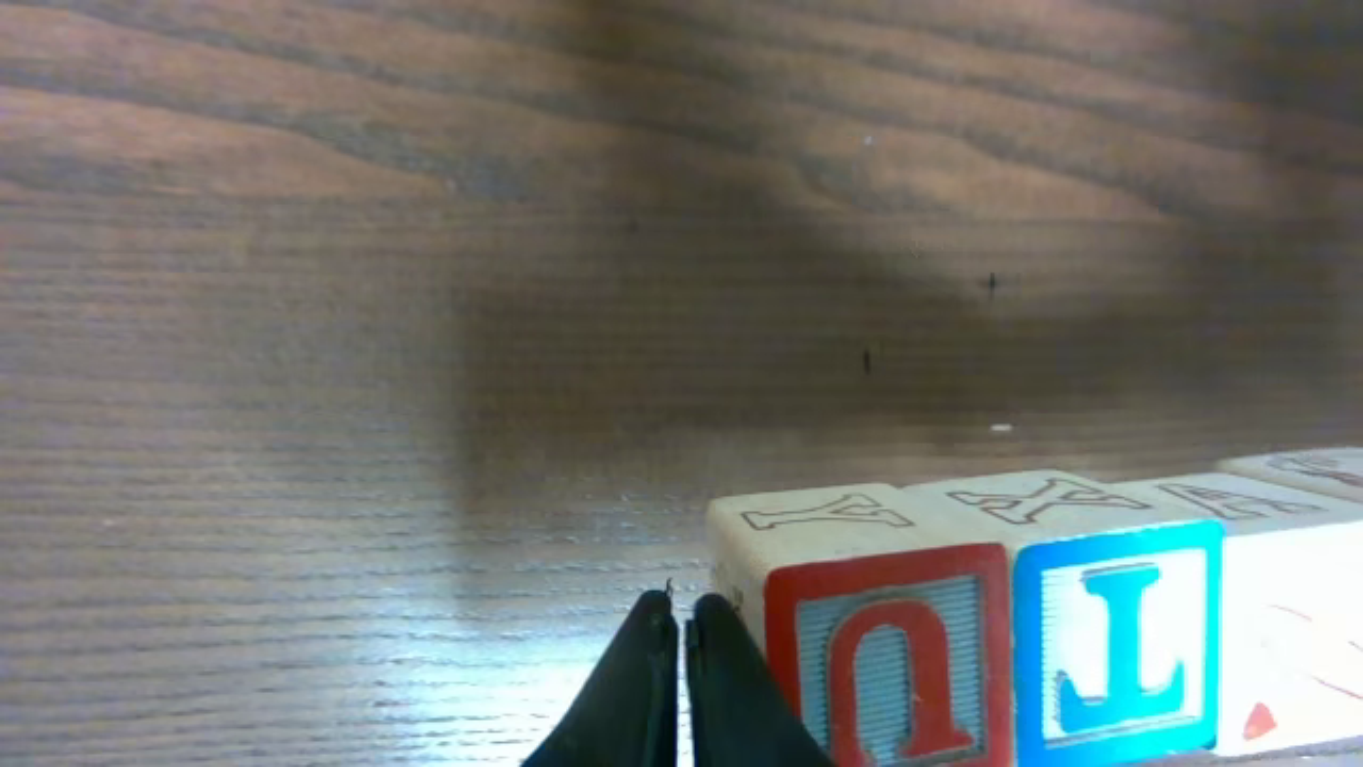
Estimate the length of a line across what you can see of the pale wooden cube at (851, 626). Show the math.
Physical size ≈ 3.0 cm
Edges: (751, 630), (1009, 622)
Size in pixels = √((1009 - 751)² + (630 - 622)²) = 258 px
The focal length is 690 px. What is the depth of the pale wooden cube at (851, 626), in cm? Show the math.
Depth = focal length · physical size / size in pixels = 690 · 3.0 / 258 = 8.0 cm
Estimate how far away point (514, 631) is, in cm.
14.7
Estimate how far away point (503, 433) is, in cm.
14.8
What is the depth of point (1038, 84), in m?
0.17
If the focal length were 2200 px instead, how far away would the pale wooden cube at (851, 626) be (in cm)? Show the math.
Depth = focal length · physical size / size in pixels = 2200 · 3.0 / 258 = 25.6 cm
